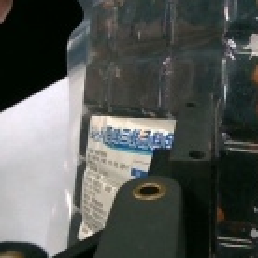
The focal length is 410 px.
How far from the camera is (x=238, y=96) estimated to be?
11.0 cm

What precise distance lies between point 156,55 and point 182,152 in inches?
3.82

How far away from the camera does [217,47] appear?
0.131 meters

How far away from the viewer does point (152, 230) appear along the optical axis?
0.064 metres

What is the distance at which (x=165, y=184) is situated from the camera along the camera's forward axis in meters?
0.075

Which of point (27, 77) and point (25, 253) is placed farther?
point (27, 77)

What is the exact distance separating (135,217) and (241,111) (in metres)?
0.053

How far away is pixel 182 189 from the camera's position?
7.9cm

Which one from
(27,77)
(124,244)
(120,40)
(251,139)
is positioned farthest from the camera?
(27,77)

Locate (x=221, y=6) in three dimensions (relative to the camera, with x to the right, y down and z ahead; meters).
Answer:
(0.031, -0.041, 0.132)

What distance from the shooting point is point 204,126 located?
0.091m

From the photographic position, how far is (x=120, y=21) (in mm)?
189

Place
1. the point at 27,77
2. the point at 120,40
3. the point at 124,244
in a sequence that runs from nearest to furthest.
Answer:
the point at 124,244
the point at 120,40
the point at 27,77

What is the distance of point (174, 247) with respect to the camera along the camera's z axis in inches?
2.35

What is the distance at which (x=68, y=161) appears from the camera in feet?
1.375

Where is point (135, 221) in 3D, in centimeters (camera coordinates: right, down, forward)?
(0.1, 1.5, 6.7)

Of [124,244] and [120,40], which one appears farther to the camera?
[120,40]

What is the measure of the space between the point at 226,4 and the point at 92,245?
0.090 m

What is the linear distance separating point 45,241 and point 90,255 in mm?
278

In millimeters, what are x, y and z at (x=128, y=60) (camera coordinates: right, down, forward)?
(0, -31, 186)

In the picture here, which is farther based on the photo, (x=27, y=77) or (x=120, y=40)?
(x=27, y=77)

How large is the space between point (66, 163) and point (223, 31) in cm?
30.8

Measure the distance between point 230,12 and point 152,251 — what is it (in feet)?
0.302
